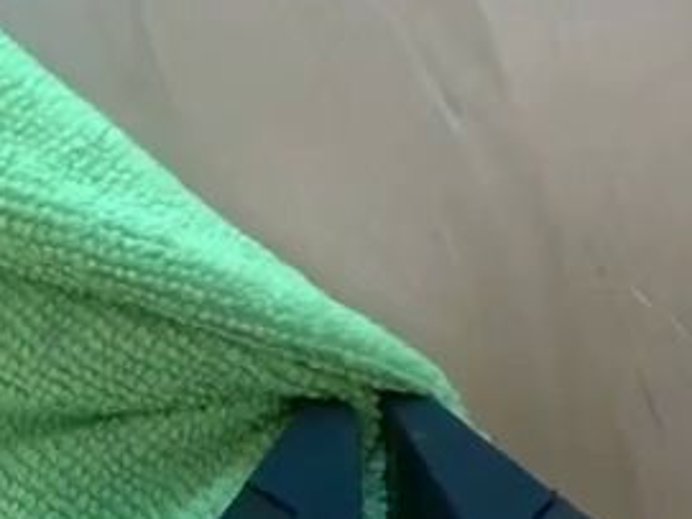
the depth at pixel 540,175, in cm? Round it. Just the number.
10
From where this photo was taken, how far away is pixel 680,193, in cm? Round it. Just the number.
9
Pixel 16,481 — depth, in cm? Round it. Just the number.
10
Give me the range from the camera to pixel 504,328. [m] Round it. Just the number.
0.10
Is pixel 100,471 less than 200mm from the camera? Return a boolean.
true
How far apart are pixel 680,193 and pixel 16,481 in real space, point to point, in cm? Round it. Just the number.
9
